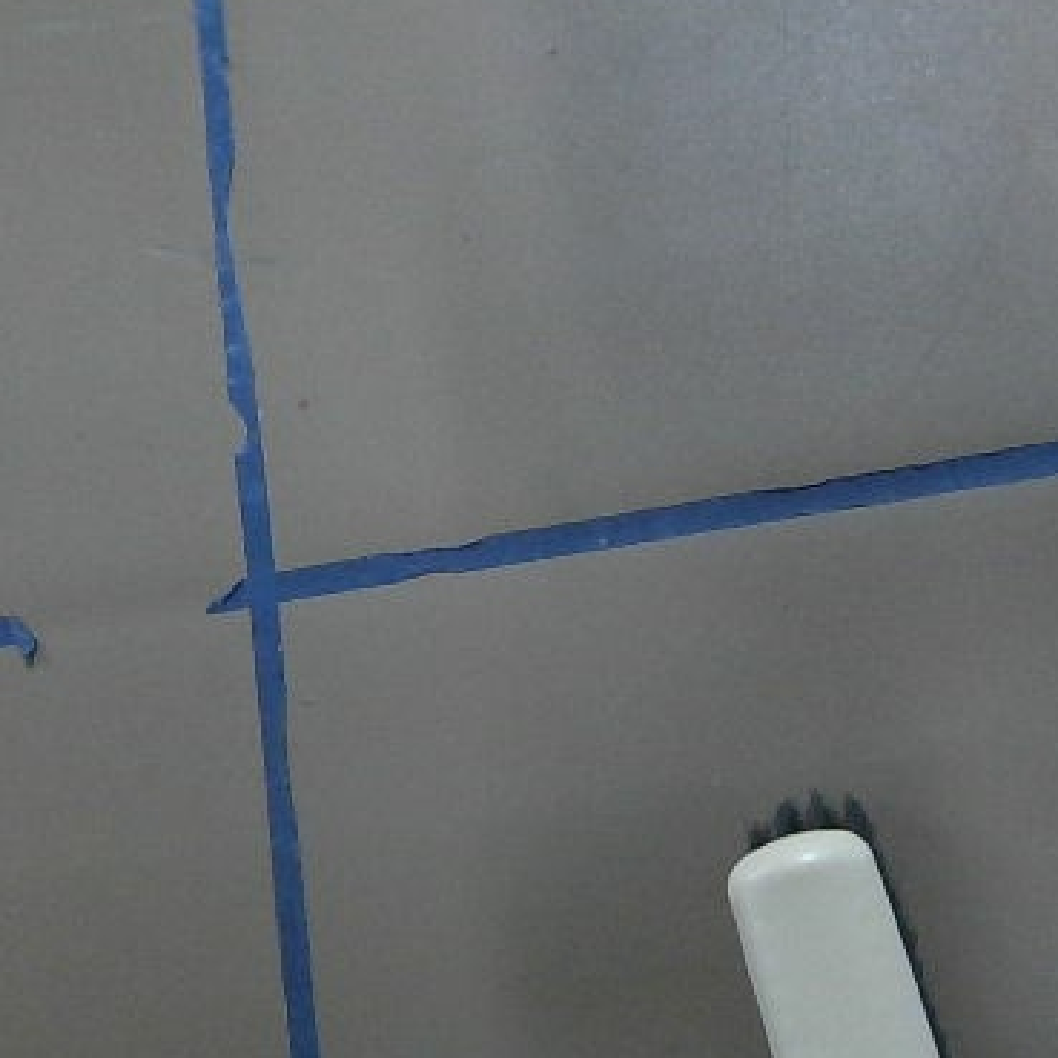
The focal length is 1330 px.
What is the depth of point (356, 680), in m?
0.414
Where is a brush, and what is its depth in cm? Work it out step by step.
Pixel: (830, 947)
Edges: (776, 1057), (930, 1013)
Span in the image = √((930 - 776)² + (1057 - 1013)²) = 160 px
True span ≈ 4.0 cm
Depth = focal length · true span / span in the image = 1330 · 4.0 / 160 = 33.2 cm
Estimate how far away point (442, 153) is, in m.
0.424
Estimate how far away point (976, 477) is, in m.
0.386
